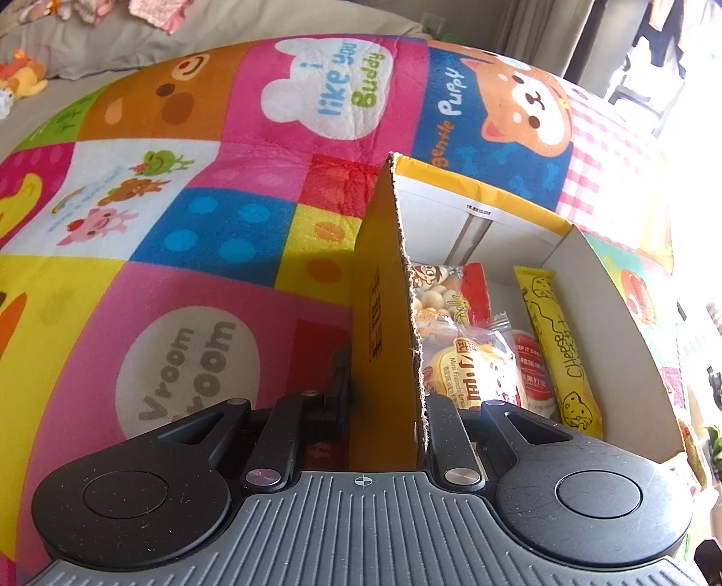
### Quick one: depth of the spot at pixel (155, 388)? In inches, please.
5.3 in from the camera.

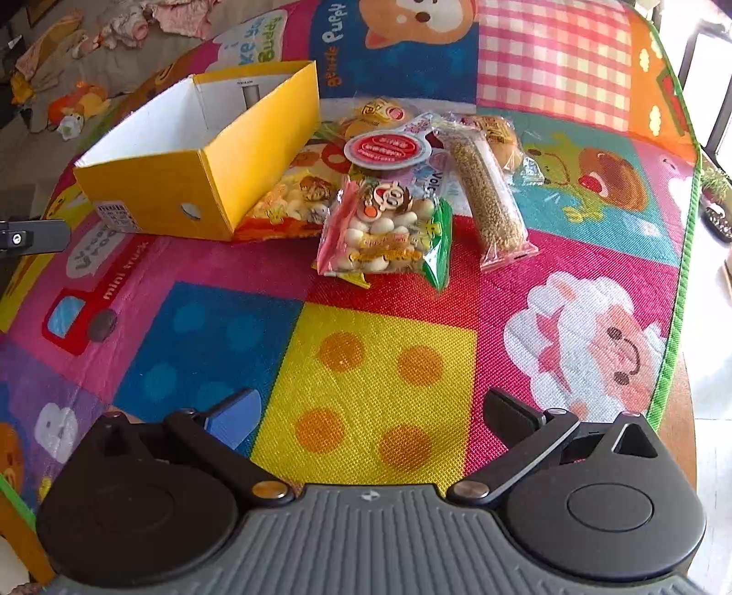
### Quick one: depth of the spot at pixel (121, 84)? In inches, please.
36.4 in from the camera.

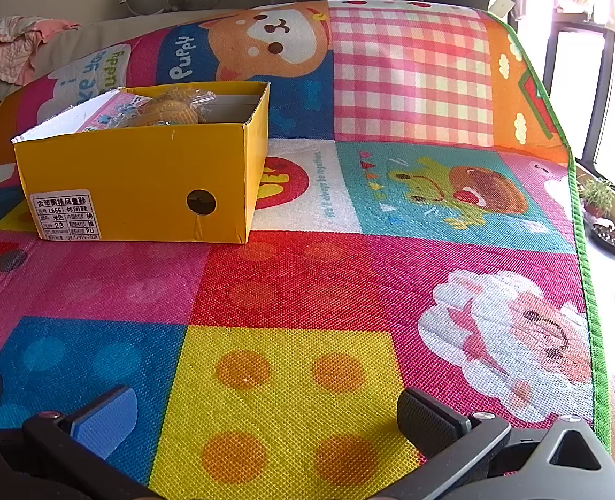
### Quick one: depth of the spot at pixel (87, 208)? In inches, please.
9.2 in from the camera.

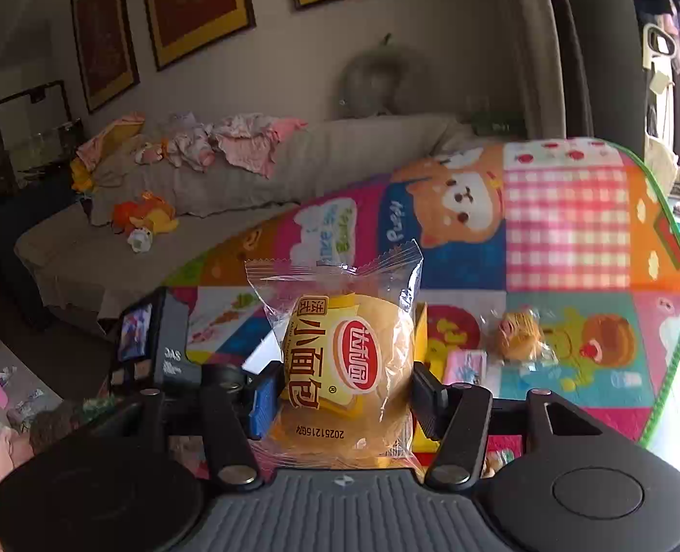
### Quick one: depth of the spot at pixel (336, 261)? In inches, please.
23.9 in from the camera.

